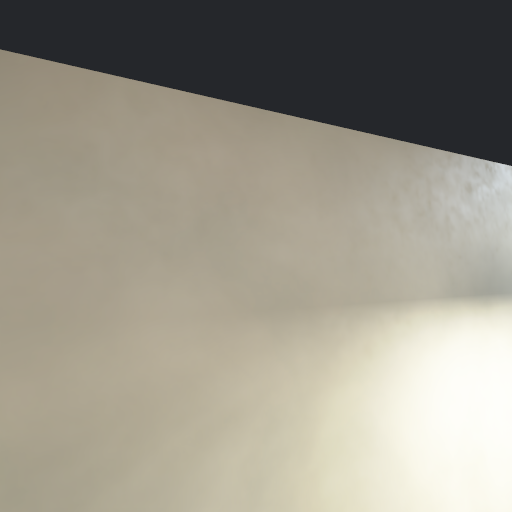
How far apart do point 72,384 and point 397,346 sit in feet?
2.04

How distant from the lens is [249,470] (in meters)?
0.57

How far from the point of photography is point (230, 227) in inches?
23.78

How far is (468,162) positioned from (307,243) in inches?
23.85

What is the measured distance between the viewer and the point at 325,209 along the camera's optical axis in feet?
2.31

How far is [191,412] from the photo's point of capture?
1.757 feet

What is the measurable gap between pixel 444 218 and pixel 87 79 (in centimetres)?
82.9

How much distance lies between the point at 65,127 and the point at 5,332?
0.29 metres

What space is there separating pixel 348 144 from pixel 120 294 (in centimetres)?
55.8

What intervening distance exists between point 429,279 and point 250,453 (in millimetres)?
559

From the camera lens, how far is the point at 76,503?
45.5cm

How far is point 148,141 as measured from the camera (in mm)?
557

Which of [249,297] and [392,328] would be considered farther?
[392,328]

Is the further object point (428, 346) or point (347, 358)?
point (428, 346)

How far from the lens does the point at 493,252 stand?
95.5cm

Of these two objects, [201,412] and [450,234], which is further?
[450,234]

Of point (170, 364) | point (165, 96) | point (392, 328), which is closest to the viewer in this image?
point (170, 364)

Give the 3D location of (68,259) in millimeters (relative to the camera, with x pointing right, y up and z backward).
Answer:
(-262, -5, -485)

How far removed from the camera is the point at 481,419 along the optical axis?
84.5 cm

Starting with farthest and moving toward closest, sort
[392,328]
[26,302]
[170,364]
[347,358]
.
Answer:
[392,328] > [347,358] > [170,364] > [26,302]

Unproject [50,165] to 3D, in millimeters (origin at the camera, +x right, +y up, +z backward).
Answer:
(-290, 128, -490)

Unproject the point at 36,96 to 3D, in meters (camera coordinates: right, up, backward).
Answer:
(-0.311, 0.226, -0.492)

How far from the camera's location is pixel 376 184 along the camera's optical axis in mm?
781
